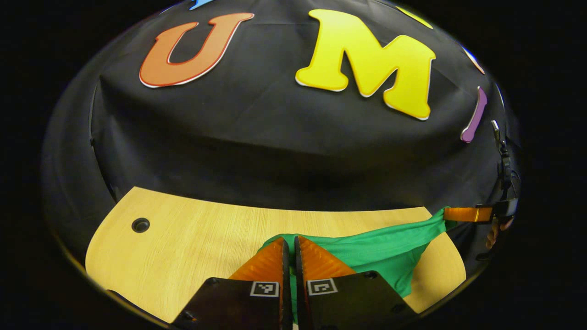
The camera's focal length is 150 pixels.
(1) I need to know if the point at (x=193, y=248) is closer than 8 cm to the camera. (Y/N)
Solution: N
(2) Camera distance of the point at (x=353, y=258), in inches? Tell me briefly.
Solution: The point at (x=353, y=258) appears at a camera distance of 6.5 in.
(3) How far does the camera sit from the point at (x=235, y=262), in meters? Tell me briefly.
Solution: The distance between the lens and the point at (x=235, y=262) is 0.188 m.
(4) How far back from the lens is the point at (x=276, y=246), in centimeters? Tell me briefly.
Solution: In this image, the depth of the point at (x=276, y=246) is roughly 9.8 cm.
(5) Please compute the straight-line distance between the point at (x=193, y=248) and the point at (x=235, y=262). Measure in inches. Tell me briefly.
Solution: A string stretched from the point at (x=193, y=248) to the point at (x=235, y=262) would measure 3.5 in.
